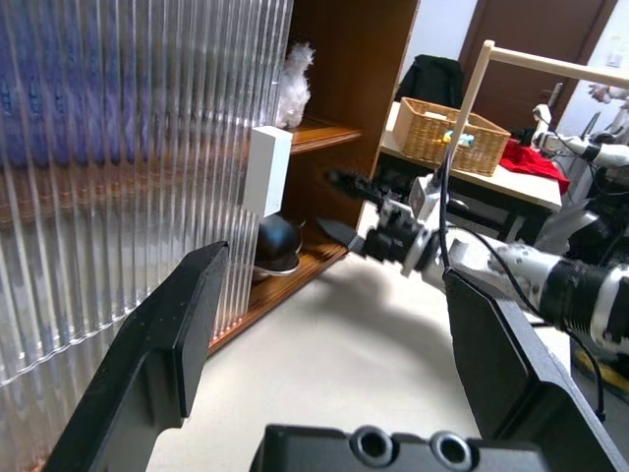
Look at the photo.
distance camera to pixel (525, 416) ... 0.075 m
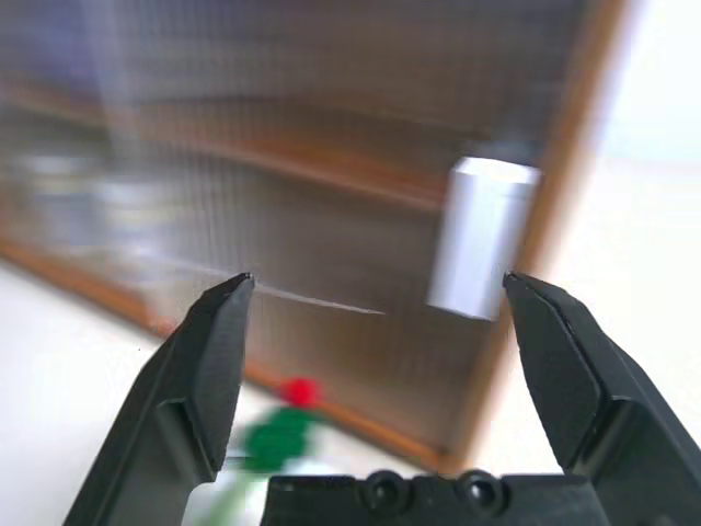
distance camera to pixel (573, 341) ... 0.077 m
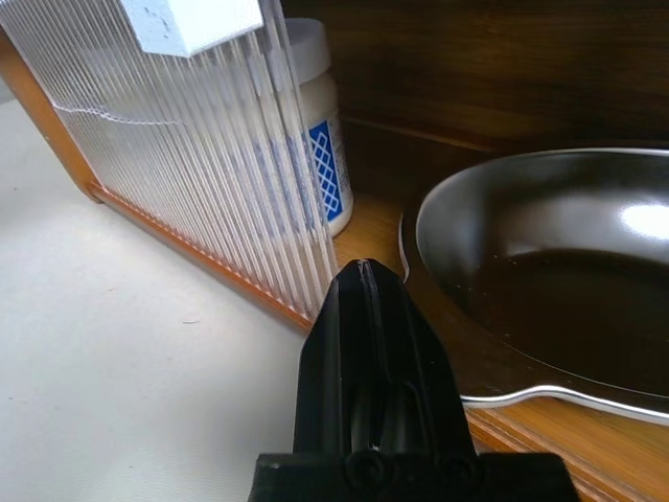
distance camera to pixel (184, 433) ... 0.162 m
